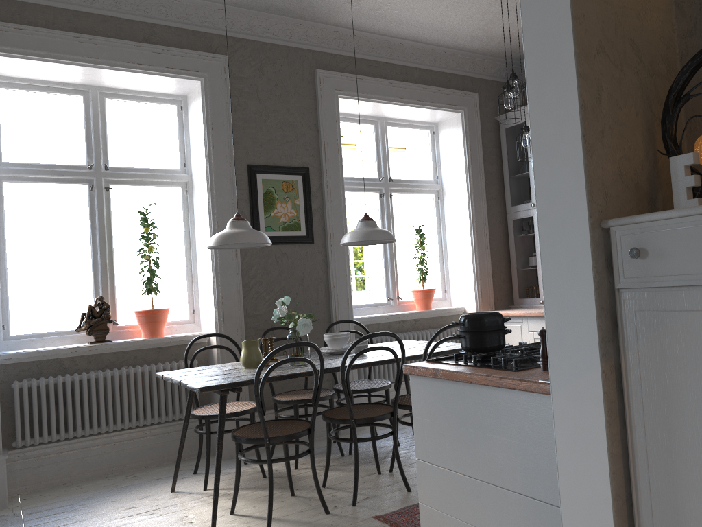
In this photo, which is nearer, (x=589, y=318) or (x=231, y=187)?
(x=589, y=318)

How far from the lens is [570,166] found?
159 centimetres

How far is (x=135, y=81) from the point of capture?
4.39 metres

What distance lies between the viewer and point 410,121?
597 cm

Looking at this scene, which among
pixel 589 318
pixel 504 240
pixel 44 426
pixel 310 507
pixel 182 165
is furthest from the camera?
pixel 504 240

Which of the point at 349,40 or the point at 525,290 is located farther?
the point at 525,290

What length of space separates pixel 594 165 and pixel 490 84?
4800 mm

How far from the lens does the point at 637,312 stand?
4.90 feet

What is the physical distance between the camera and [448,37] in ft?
17.5

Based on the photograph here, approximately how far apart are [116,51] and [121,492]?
9.53ft

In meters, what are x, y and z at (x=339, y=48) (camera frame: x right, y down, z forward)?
(-0.32, -1.82, 5.14)

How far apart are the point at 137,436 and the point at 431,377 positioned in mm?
2891

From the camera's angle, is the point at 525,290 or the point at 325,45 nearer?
the point at 325,45

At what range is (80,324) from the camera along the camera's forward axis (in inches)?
165

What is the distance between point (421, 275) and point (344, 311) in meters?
1.12

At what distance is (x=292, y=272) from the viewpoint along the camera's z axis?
4777mm

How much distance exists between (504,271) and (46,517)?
168 inches

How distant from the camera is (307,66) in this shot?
4.98m

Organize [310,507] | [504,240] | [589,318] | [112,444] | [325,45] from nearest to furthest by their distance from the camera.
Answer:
[589,318] < [310,507] < [112,444] < [325,45] < [504,240]

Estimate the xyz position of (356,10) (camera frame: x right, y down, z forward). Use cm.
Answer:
(-16, -196, 470)

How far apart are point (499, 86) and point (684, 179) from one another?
195 inches

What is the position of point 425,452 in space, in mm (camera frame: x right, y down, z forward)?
(180, 705, 2267)

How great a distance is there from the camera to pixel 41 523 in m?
3.32
